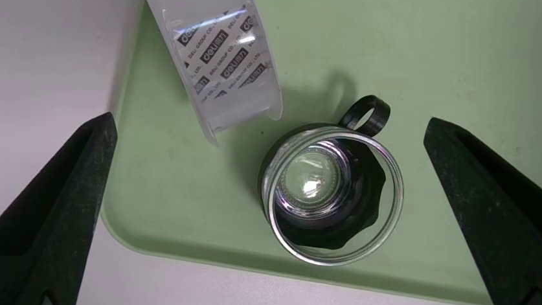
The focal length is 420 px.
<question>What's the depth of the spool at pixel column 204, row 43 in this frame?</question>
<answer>Its depth is about 15.2 centimeters.</answer>
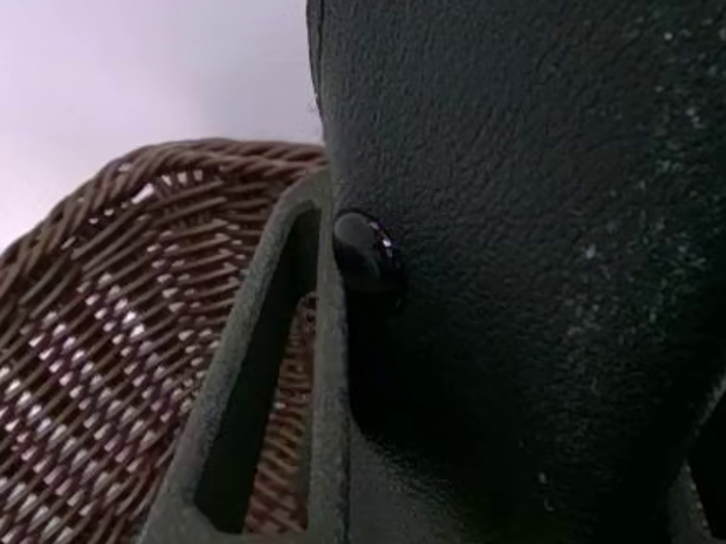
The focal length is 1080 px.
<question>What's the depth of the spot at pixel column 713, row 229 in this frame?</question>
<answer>Its depth is about 6.5 centimeters.</answer>
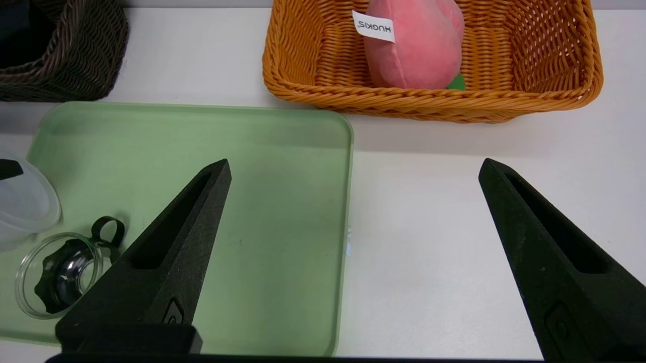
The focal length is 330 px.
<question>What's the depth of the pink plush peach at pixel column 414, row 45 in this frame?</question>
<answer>Its depth is about 27.6 centimeters.</answer>
